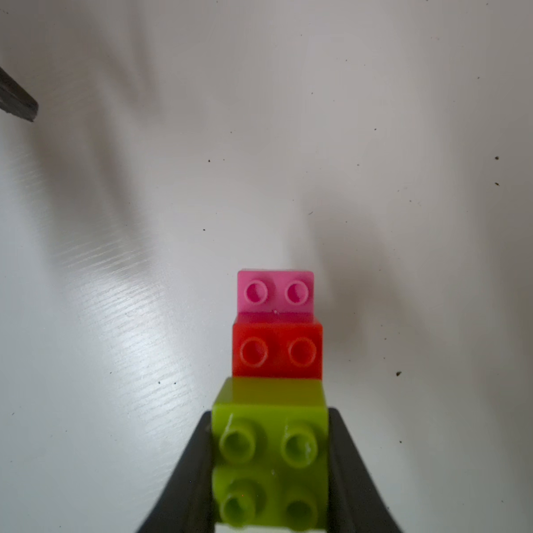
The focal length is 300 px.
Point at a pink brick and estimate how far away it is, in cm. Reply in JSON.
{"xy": [272, 291], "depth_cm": 10.9}
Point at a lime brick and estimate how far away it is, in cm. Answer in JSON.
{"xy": [268, 415], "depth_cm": 7.8}
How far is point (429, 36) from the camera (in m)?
0.210
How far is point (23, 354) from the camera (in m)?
0.213
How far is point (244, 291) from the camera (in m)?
0.108
